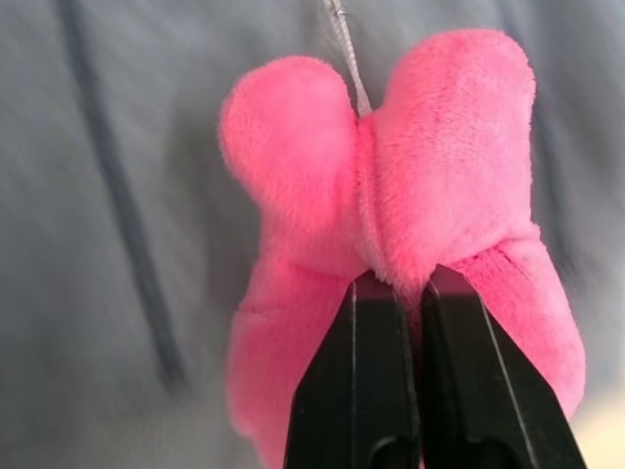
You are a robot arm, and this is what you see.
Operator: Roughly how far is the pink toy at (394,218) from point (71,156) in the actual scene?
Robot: 8.1 centimeters.
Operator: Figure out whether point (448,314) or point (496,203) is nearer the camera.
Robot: Point (448,314).
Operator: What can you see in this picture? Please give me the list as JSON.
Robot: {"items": ["pink plush toy", "light-colored cord loop", "black gripper fingers", "gray fabric surface"]}
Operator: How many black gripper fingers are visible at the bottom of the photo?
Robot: There are two black gripper fingers.
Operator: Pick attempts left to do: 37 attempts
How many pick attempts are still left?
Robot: 37 attempts
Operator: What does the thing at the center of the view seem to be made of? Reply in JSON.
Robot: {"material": "soft, fuzzy plush fabric"}
